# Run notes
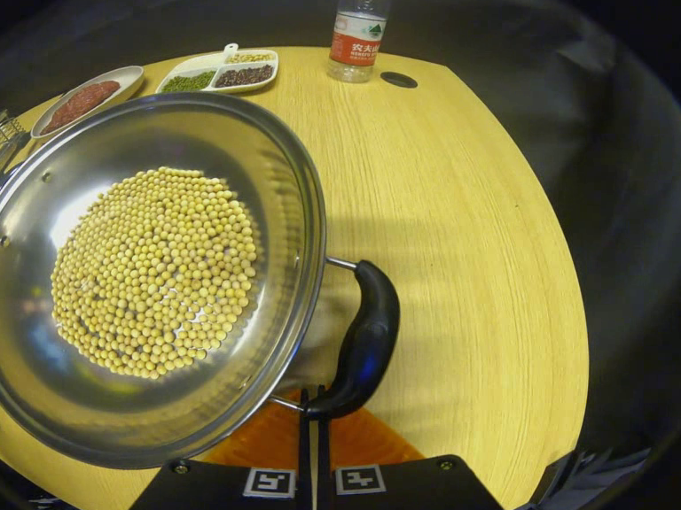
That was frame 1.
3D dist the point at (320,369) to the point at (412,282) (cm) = 9.9
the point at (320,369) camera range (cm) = 16.6
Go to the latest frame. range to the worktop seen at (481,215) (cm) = 25.1
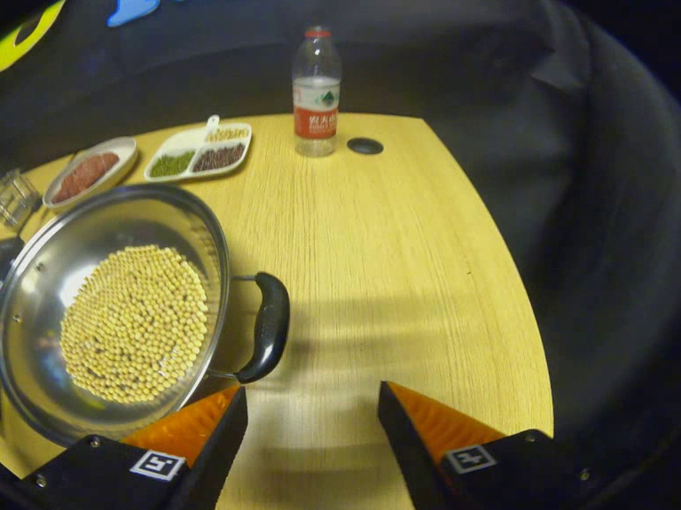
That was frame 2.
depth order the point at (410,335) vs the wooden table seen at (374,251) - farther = wooden table seen at (374,251)
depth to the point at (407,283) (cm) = 26.6
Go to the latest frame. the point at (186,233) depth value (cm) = 24.1
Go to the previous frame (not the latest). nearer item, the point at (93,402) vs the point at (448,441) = point at (93,402)
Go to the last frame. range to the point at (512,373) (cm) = 21.0
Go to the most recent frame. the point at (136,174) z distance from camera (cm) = 36.8
